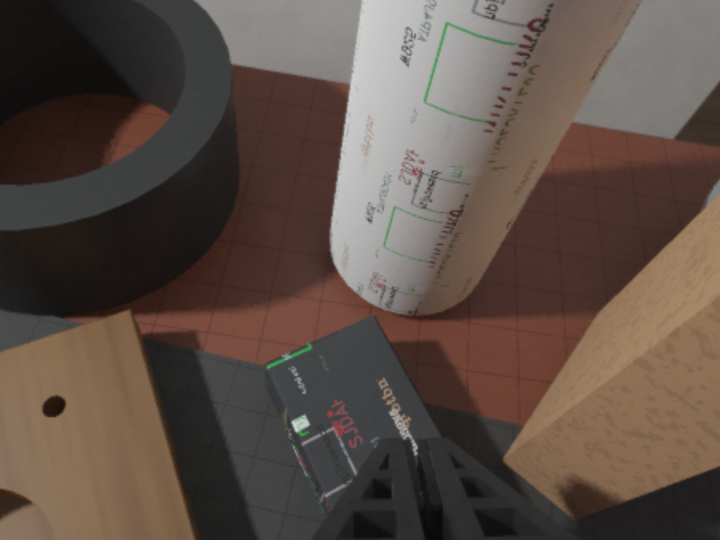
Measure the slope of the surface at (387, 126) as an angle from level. 90 deg
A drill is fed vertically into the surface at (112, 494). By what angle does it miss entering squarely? 0 deg
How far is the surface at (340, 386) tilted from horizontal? 0 deg
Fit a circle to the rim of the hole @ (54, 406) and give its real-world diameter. 0.2 inches
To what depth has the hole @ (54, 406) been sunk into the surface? 0.4 inches
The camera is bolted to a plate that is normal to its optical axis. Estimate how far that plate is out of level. 29 deg
